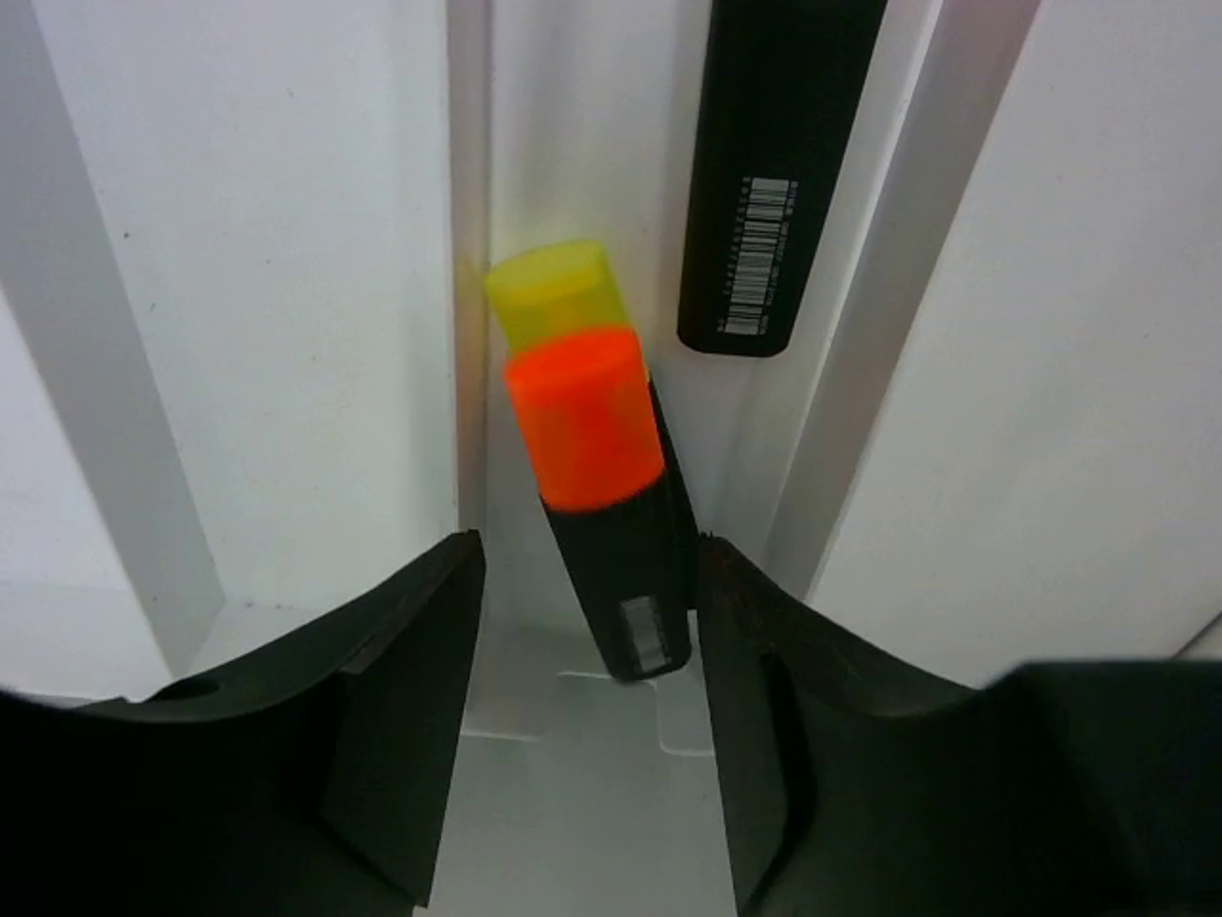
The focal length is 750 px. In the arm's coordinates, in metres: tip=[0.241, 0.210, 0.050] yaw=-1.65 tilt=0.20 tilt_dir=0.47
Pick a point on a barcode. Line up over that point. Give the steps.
Barcode: pixel (760, 228)
Spot straight below the gripper: (584, 552)
Error right in the image ≈ 0.031 m
Error up in the image ≈ 0.055 m
Image right, in the arm's axes = (cos(yaw), sin(yaw)) = (cos(-1.65), sin(-1.65)) = (-0.079, -0.997)
Image up, in the arm's axes = (-sin(yaw), cos(yaw)) = (0.997, -0.079)
Move = error right × image right + error up × image up = 0.031 × (-0.079, -0.997) + 0.055 × (0.997, -0.079) = (0.052, -0.035) m
New position = tip + move = (0.241, 0.210) + (0.052, -0.035) = (0.293, 0.175) m
Length of the move = √(0.052² + (-0.035)²) = 0.063 m
Lined up before moving (within 0.02 m)? 0.063 ≥ 0.02, so no
